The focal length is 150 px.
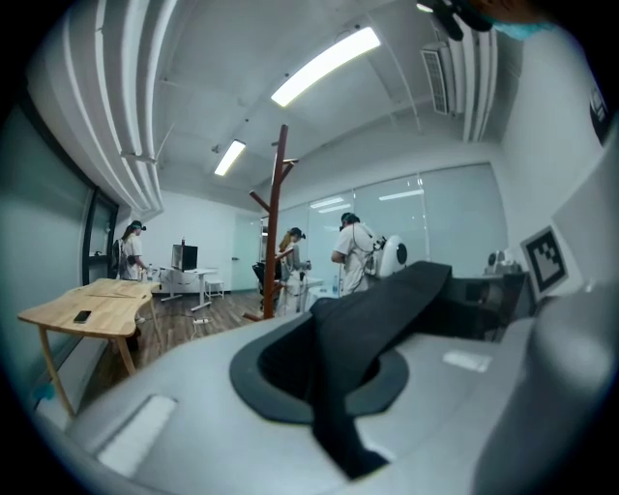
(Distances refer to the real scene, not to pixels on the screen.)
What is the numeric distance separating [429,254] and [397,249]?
1.015 metres

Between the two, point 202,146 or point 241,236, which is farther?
point 241,236

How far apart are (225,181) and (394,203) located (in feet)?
14.526

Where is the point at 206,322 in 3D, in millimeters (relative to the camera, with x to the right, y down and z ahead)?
(-1790, 1355, 2044)

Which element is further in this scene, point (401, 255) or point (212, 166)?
point (212, 166)

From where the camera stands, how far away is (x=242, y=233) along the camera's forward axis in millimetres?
4228

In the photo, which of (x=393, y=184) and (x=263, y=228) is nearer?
(x=393, y=184)

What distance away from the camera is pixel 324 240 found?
2.937m

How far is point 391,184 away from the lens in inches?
85.33

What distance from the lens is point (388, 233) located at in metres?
2.147

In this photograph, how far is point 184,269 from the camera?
224.2 cm

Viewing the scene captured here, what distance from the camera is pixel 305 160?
3490mm

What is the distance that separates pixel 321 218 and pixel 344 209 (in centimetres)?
55.7

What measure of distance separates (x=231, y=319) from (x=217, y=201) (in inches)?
125.35

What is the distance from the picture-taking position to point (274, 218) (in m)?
0.505

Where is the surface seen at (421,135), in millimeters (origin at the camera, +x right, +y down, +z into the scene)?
(1877, -1837, 1750)

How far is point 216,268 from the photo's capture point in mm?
3603
